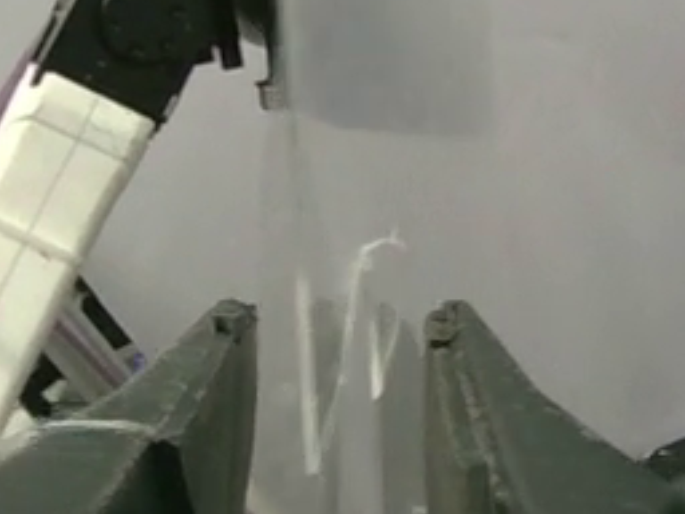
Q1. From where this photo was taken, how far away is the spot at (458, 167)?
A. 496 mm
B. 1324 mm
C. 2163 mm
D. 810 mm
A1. D

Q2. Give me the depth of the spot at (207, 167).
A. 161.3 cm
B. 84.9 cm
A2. B

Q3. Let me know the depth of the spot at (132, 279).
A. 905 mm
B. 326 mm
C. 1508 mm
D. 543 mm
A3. A

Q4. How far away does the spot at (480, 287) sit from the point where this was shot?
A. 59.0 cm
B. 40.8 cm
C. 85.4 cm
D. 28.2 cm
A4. C

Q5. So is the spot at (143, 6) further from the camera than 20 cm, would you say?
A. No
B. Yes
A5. B

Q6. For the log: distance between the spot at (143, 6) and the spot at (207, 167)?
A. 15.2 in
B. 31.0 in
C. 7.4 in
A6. A

